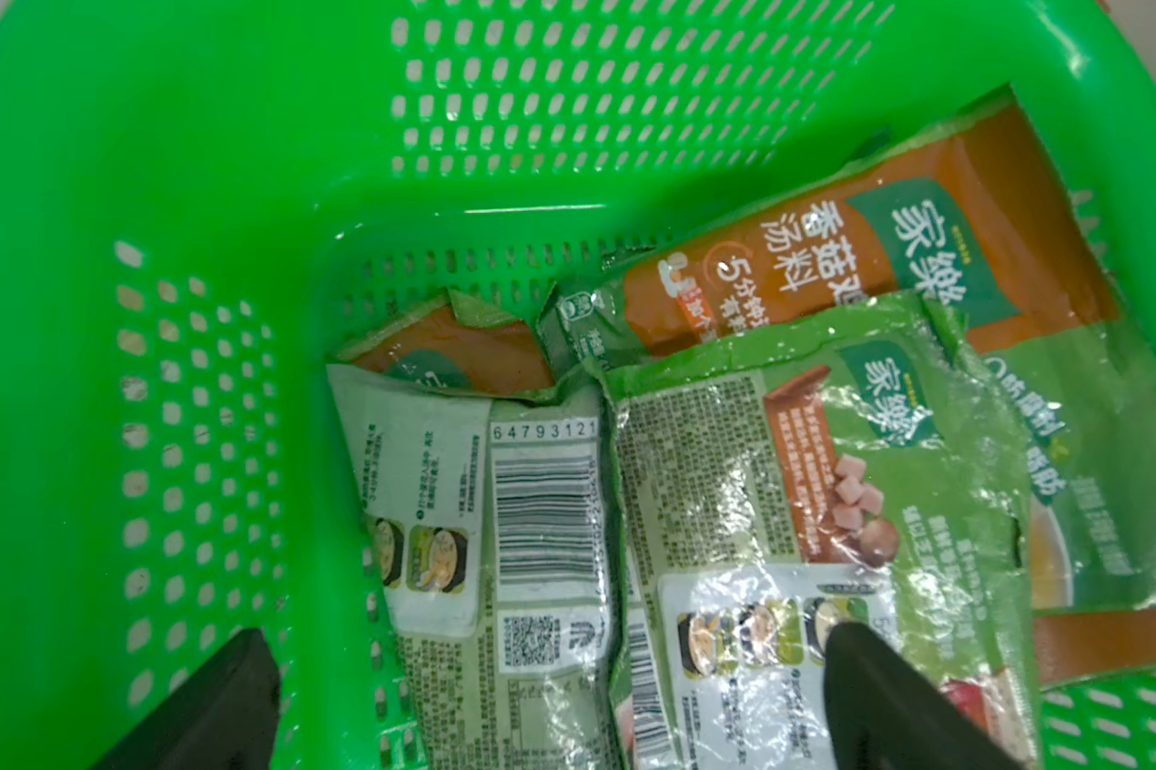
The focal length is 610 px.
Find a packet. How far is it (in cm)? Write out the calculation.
Pixel: (481, 489)
Endpoints: (391, 621), (609, 605)
Apparent span = sqrt((609 - 391)^2 + (621 - 605)^2) = 219 px
Real span ≈ 5.8 cm
Depth = focal length * real span / apparent span = 610 * 5.8 / 219 = 16.2 cm
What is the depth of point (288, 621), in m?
0.16
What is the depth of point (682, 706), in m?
0.17
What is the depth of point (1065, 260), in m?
0.16
